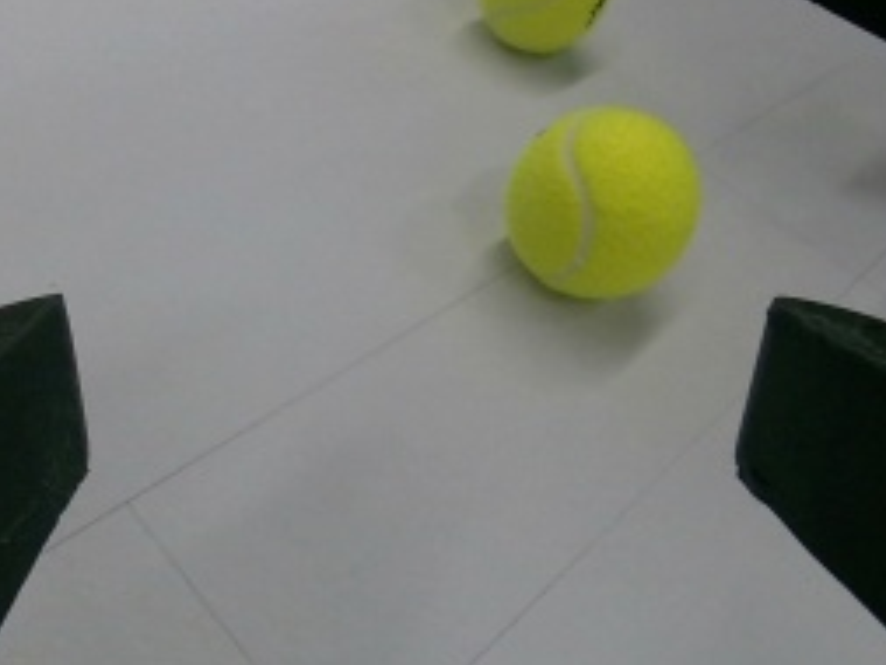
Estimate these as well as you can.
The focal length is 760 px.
Q1. How wide is the tennis ball at (604, 183), for grasping purposes?
A1. 2.5 inches

Q2. how far away is the tennis ball at (604, 183) from the camera in this shot
A2. 9.5 inches

